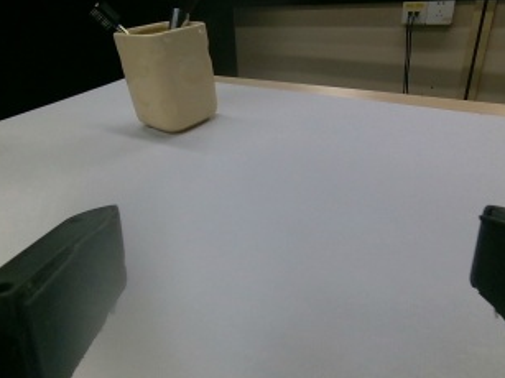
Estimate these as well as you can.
Q: check: width of the cup near (163, 55) < 5 cm? Answer yes or no.
A: no
Q: distance from camera to the cup near (163, 55)? Report lengths in cm. No need to be exact.
A: around 37 cm
